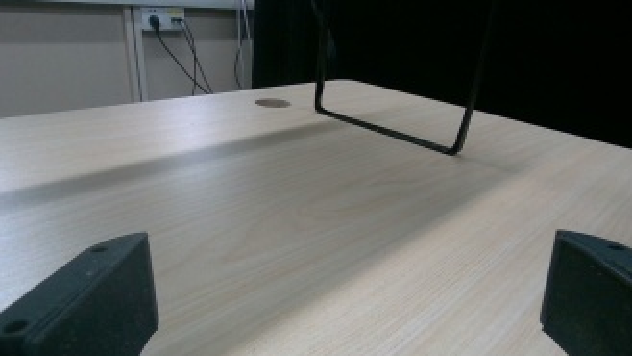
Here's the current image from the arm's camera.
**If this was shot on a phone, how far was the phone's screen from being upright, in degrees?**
23

